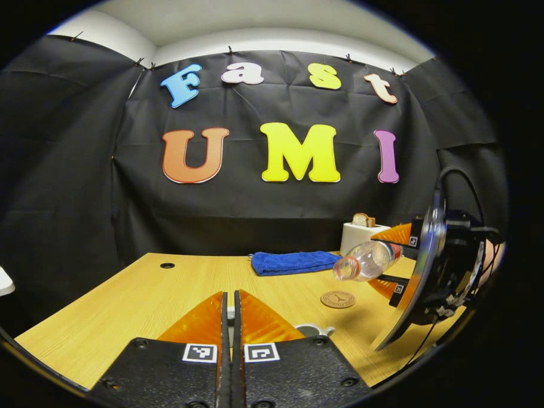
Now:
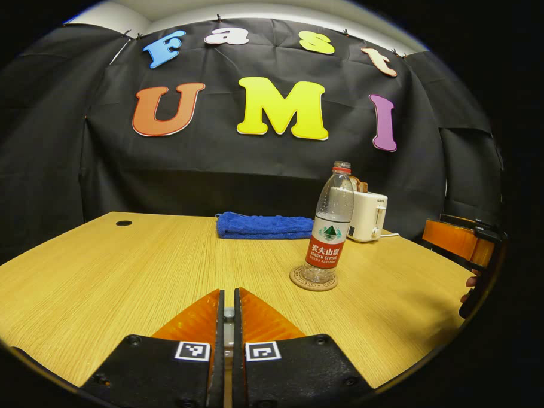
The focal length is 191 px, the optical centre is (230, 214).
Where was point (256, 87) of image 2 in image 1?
[276, 133]
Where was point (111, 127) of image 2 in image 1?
[141, 171]
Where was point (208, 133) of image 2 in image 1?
[236, 181]
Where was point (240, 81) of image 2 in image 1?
[261, 127]
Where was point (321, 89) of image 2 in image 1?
[333, 131]
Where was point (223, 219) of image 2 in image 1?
[257, 259]
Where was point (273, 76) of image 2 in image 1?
[290, 120]
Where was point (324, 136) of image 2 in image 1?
[337, 178]
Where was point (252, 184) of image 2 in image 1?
[278, 226]
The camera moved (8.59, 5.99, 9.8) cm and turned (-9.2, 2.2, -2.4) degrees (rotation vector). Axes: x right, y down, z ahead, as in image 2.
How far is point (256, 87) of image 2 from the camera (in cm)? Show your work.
Same point in image 1: (276, 133)
Lens distortion: too large to triangulate
Depth by eye ~ 57.4 cm
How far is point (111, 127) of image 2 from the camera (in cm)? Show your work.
Same point in image 1: (141, 171)
Lens distortion: too large to triangulate
Depth by eye ~ 62.3 cm
